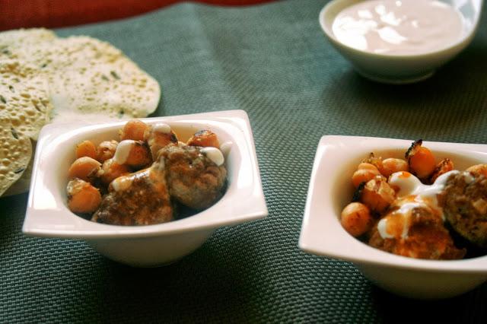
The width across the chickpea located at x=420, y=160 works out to 10mm.
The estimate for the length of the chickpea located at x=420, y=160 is 15mm.
